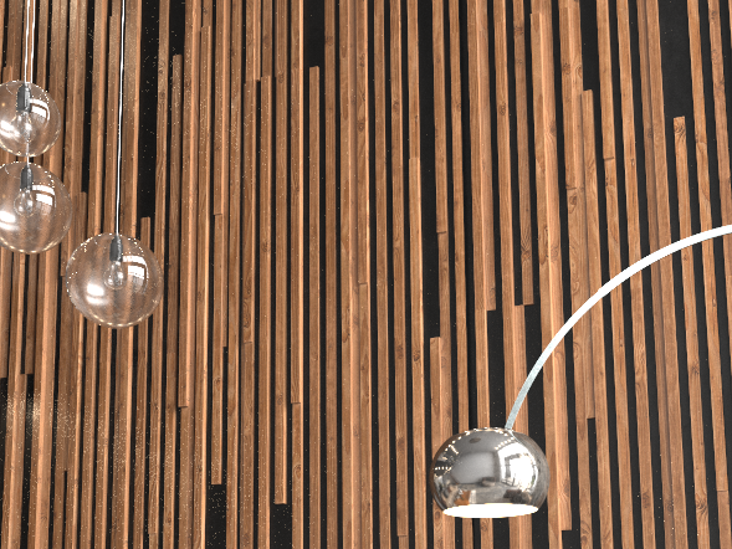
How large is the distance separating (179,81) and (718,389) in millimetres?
3140

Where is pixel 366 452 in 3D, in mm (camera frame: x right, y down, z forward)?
(-5, 772, 4747)

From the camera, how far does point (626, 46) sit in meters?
4.85

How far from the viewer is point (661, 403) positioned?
14.0 ft

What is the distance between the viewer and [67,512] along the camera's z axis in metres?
5.30

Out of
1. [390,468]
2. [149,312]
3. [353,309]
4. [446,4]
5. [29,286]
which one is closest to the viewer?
[149,312]

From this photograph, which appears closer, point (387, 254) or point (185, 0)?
point (387, 254)

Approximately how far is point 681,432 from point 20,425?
3.29m

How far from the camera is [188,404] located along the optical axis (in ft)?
17.1

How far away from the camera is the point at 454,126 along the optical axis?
5.08m

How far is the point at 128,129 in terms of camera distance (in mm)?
5865

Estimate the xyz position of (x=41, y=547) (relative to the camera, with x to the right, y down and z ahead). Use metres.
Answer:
(-1.59, 1.32, 5.32)

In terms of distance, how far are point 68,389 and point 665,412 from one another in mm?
2956

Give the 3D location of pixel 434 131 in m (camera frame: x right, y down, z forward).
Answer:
(0.32, -0.63, 5.15)

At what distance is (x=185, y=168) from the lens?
5.62m

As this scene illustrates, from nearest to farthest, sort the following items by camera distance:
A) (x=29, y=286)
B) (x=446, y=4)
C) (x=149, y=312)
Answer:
1. (x=149, y=312)
2. (x=446, y=4)
3. (x=29, y=286)

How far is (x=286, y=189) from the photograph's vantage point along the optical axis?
5.38 metres

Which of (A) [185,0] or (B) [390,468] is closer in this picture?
(B) [390,468]

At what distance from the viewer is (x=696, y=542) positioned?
4.05 m

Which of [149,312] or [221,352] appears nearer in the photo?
[149,312]

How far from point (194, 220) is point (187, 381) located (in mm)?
813

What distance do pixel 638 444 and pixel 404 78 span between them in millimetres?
2065

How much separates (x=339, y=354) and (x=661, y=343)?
1455 millimetres
